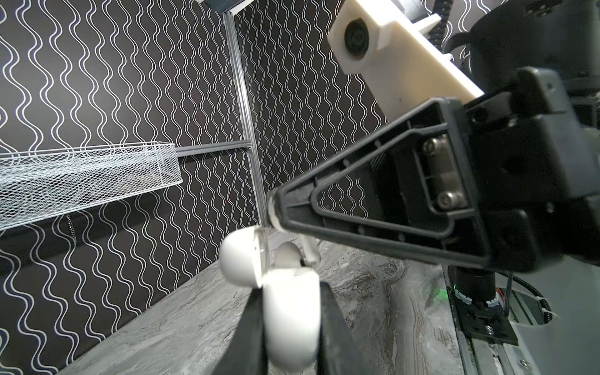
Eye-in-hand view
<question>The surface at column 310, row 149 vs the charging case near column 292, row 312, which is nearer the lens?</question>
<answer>the charging case near column 292, row 312</answer>
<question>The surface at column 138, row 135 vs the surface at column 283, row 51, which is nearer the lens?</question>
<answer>the surface at column 138, row 135</answer>
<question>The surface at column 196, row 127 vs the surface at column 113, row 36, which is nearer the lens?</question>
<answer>the surface at column 113, row 36</answer>
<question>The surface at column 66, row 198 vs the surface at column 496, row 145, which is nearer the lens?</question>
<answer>the surface at column 496, row 145</answer>
